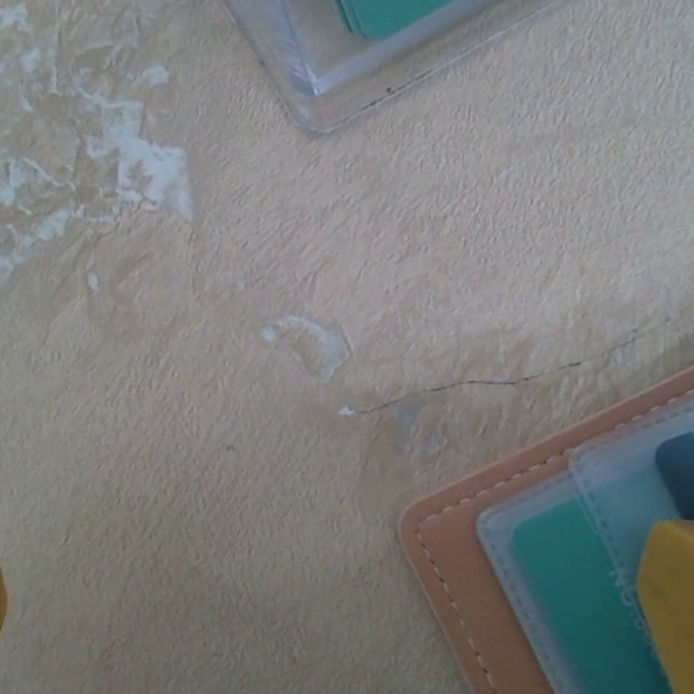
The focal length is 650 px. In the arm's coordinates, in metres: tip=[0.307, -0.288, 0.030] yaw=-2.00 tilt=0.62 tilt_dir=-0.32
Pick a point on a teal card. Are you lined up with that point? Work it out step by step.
Teal card: at (570, 590)
Where the gripper would land if it went straight down: (319, 540)
Error right in the image ≈ 0.039 m
Error up in the image ≈ -0.006 m
Image right, in the arm's axes = (cos(yaw), sin(yaw)) = (cos(-2.00), sin(-2.00)) = (-0.416, -0.909)
Image up, in the arm's axes = (-sin(yaw), cos(yaw)) = (0.909, -0.416)
Move = error right · image right + error up · image up = 0.039 · (-0.416, -0.909) + (-0.006) · (0.909, -0.416) = (-0.022, -0.033) m
New position = tip + move = (0.307, -0.288) + (-0.022, -0.033) = (0.285, -0.321) m
Length of the move = √((-0.022)² + (-0.033)²) = 0.040 m
Lined up (within 0.02 m)? 0.040 ≥ 0.02, so no
